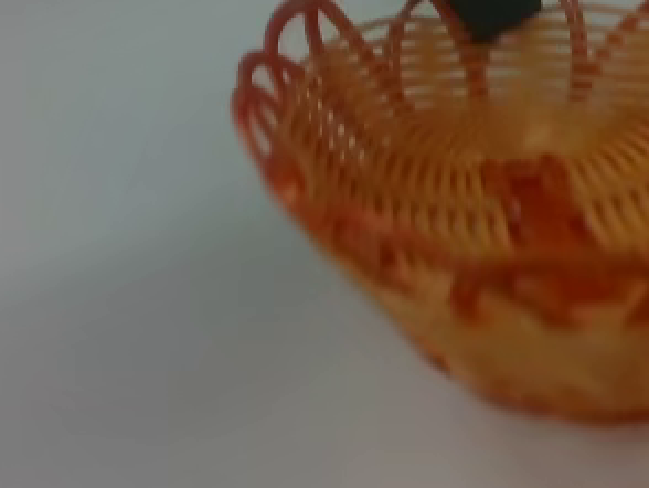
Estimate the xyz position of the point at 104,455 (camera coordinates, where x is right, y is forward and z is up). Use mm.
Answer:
(-43, 275, -42)

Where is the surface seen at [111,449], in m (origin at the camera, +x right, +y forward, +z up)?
(-0.042, 0.276, -0.041)

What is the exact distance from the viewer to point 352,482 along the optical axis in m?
0.257

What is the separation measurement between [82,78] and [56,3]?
0.221ft

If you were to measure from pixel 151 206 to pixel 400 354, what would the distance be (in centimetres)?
9.6

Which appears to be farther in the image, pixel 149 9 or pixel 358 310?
pixel 149 9

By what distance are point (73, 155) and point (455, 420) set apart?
162 millimetres

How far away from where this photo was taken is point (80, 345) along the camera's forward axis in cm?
30.7

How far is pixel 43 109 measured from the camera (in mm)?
409

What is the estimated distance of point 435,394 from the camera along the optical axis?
274mm

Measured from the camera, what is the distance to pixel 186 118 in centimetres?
39.2

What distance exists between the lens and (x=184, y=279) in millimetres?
323

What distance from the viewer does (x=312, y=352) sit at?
0.958ft

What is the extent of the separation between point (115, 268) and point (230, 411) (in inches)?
2.61

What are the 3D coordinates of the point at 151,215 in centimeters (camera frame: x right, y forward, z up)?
(-4.4, 35.0, 0.7)

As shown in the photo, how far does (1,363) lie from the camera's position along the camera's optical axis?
1.005ft

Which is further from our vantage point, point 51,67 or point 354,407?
point 51,67

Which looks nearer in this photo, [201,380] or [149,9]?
[201,380]

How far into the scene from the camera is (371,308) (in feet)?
0.989

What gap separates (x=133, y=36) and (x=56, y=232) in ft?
0.383

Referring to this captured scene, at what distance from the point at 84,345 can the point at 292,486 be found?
2.82 inches
